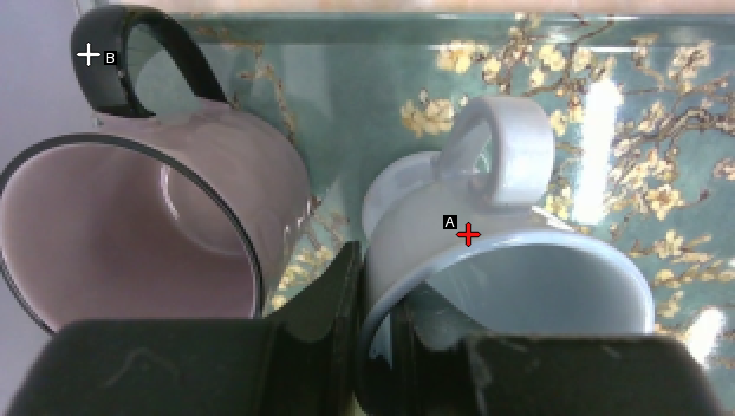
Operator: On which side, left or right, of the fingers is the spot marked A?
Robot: right
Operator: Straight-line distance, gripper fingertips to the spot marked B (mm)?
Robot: 111 millimetres
